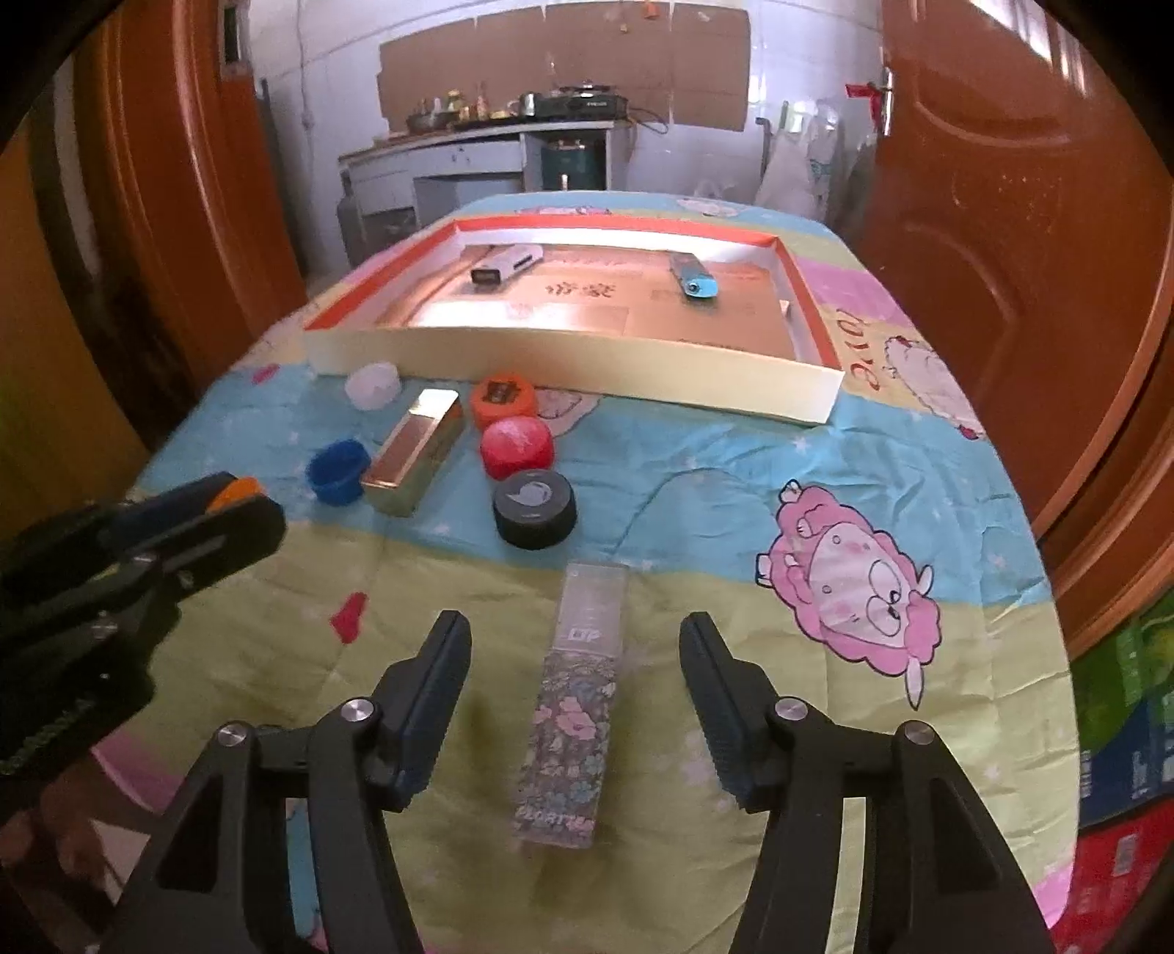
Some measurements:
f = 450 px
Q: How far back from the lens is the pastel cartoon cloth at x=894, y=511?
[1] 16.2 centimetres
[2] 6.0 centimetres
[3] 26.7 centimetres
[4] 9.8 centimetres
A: [1] 16.2 centimetres
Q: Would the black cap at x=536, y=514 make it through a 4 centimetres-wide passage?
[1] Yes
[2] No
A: [1] Yes
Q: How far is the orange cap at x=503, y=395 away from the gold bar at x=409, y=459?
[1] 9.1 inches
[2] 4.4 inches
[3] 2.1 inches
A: [3] 2.1 inches
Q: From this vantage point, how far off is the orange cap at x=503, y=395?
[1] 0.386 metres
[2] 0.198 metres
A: [2] 0.198 metres
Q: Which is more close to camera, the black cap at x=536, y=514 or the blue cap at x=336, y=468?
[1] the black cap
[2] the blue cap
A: [1] the black cap
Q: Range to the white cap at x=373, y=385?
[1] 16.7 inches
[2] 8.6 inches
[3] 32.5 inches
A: [2] 8.6 inches
